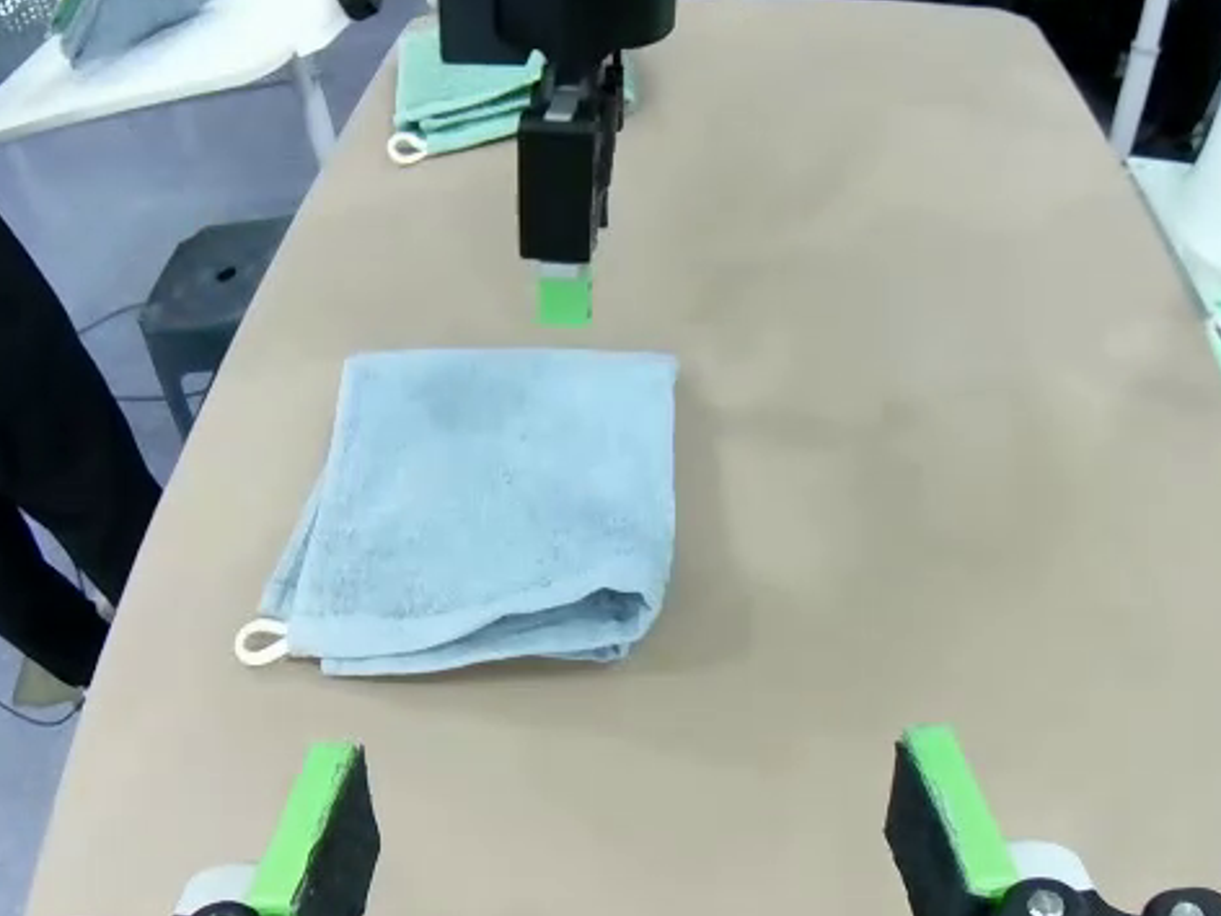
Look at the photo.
the mint green towel at column 459, row 94 is the destination; in depth from the camera, the pale grey-blue towel at column 485, row 508 goes farther
the depth move for the pale grey-blue towel at column 485, row 508 to reach the stool at column 221, row 291, relative to the camera, is farther
Looking at the image, the stool at column 221, row 291 is positioned relative to the pale grey-blue towel at column 485, row 508 in this vertical direction: up.
Horizontal move in the image needed to bring the stool at column 221, row 291 to the pale grey-blue towel at column 485, row 508: right.
Vertical direction in the photo, the pale grey-blue towel at column 485, row 508 to the mint green towel at column 459, row 94: up.
